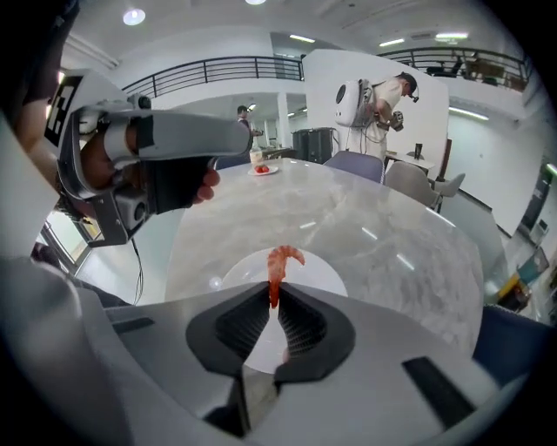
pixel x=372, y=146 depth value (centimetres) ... 89.6
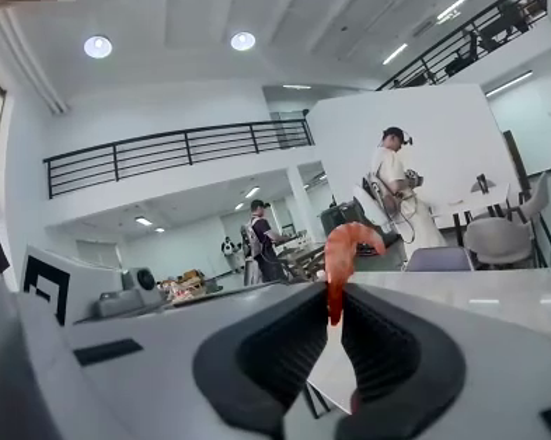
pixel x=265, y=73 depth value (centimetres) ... 497.9
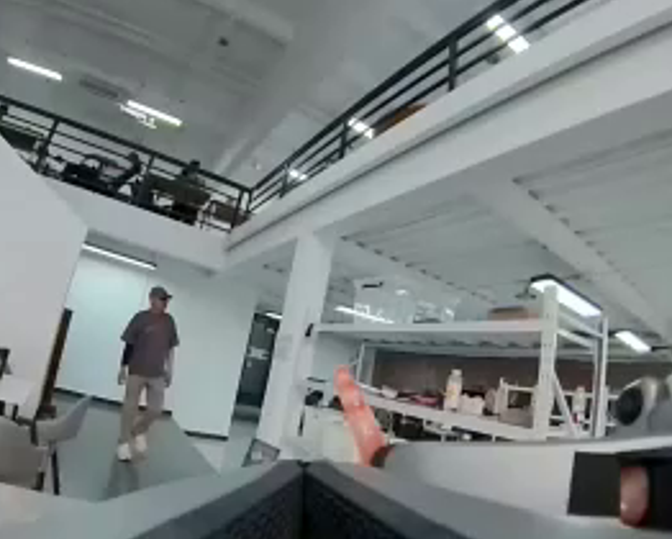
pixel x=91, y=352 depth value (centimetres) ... 489.5
